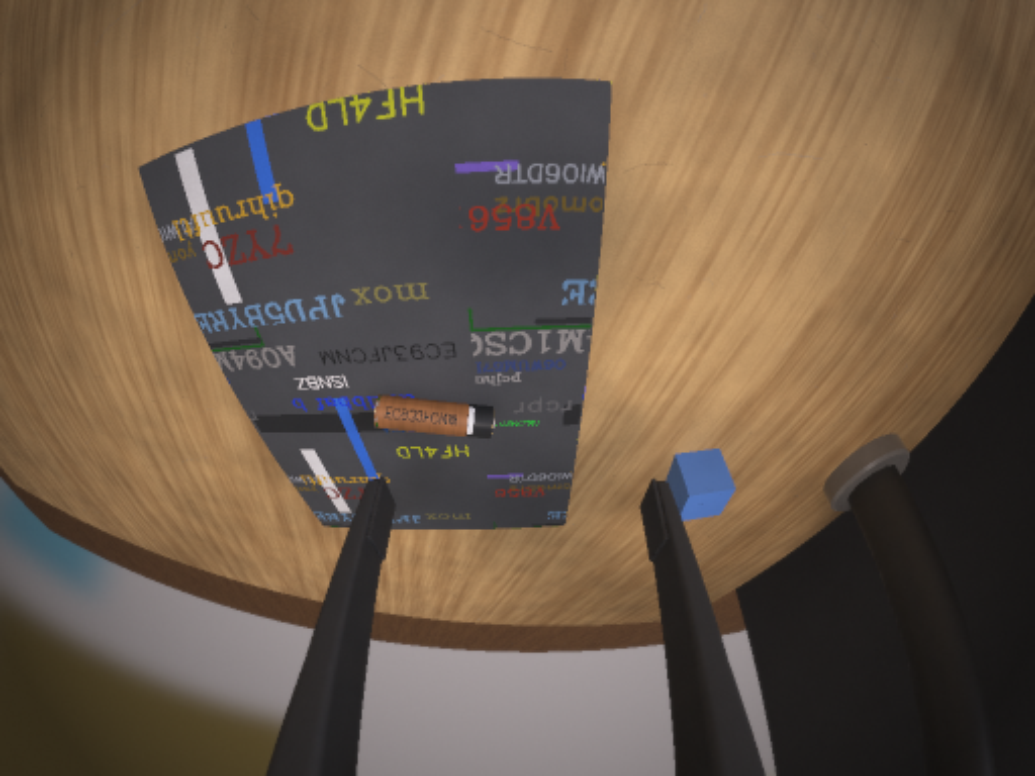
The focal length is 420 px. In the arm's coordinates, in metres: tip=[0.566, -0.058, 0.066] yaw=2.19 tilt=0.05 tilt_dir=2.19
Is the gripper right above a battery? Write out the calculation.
Battery: at (433, 417)
Spot straight below the gripper: (512, 374)
Gap right in the image ≈ -0.033 m
Gap up in the image ≈ -0.011 m
Image right, in the arm's axes = (cos(yaw), sin(yaw)) = (cos(2.19), sin(2.19)) = (-0.580, 0.814)
Image up, in the arm's axes = (-sin(yaw), cos(yaw)) = (-0.814, -0.580)
Move = gap right × image right + gap up × image up = -0.033 × (-0.580, 0.814) + (-0.011) × (-0.814, -0.580) = (0.028, -0.020) m
Target = tip + move = (0.566, -0.058) + (0.028, -0.020) = (0.594, -0.078) m
Length of the move = √(0.028² + (-0.020)²) = 0.034 m
Lined up (within 0.02 m)? 0.034 ≥ 0.02, so no
